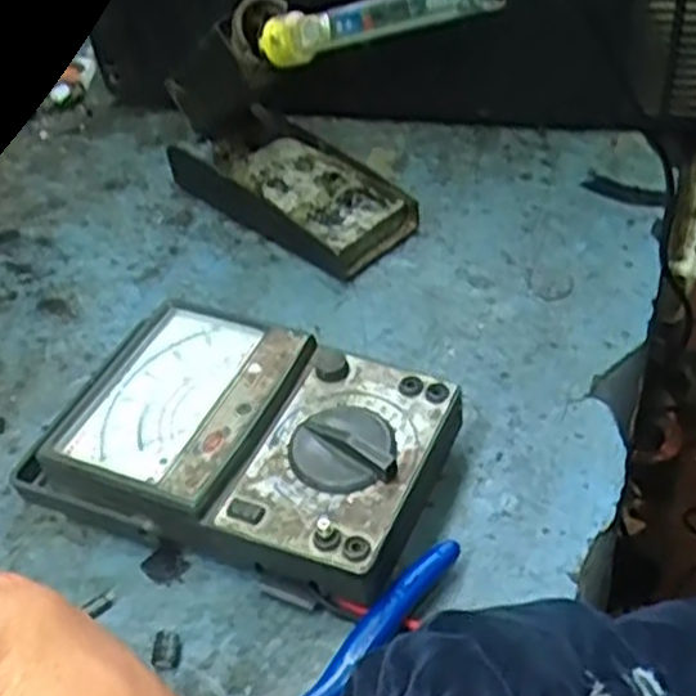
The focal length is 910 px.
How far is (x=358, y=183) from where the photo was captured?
0.576 metres

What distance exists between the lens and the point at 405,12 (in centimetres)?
44.6

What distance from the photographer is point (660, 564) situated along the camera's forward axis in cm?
124.7

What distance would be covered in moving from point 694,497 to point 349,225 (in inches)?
39.97

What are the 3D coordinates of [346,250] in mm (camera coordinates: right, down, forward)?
(-1, -57, 532)

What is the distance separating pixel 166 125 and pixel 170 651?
1.410 feet

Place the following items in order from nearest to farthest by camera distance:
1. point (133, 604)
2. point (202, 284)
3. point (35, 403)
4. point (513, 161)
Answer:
point (133, 604) → point (35, 403) → point (202, 284) → point (513, 161)

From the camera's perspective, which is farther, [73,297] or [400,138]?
[400,138]

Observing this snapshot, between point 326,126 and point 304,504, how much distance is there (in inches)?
13.61

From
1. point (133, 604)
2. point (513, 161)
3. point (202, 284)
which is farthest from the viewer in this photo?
point (513, 161)

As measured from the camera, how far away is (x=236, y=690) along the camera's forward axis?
0.369 meters

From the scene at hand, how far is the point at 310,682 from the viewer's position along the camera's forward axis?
1.208 feet

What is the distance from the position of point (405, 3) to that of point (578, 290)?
18.0 cm

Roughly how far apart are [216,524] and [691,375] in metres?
1.244

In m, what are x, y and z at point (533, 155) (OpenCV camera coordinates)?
(0.123, -0.128, 0.608)

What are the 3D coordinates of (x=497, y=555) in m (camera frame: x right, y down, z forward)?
(0.066, 0.091, 0.398)

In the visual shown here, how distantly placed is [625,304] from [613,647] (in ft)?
0.833

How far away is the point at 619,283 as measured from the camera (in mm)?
509

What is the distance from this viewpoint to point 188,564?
1.357ft

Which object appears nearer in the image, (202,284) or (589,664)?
(589,664)

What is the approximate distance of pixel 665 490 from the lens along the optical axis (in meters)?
1.376

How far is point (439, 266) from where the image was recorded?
539mm

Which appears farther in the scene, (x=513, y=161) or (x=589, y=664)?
(x=513, y=161)
